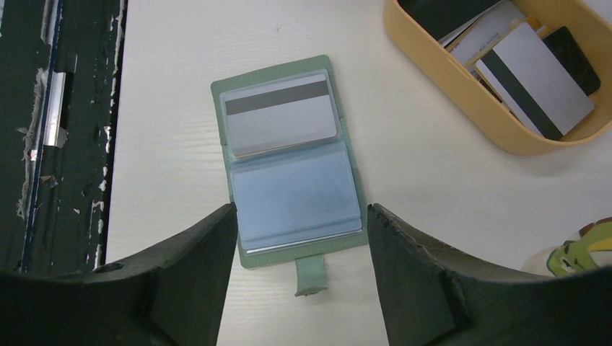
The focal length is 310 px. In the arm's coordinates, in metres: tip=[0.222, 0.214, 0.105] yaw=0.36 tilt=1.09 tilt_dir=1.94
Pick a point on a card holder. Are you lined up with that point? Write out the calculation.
Card holder: at (294, 182)
Going straight down, the gripper lands at: (306, 219)
Gap right in the image: about -0.009 m
Gap up in the image: about 0.029 m
Image right, in the arm's axes = (cos(yaw), sin(yaw)) = (cos(0.36), sin(0.36)) = (0.936, 0.352)
Image up, in the arm's axes = (-sin(yaw), cos(yaw)) = (-0.352, 0.936)
Move = gap right * image right + gap up * image up = -0.009 * (0.936, 0.352) + 0.029 * (-0.352, 0.936) = (-0.019, 0.024) m
Goal = tip + move = (0.222, 0.214) + (-0.019, 0.024) = (0.203, 0.238) m
Length of the move = sqrt((-0.019)^2 + 0.024^2) = 0.031 m
Lined up (within 0.02 m)? 0.031 >= 0.02, so no
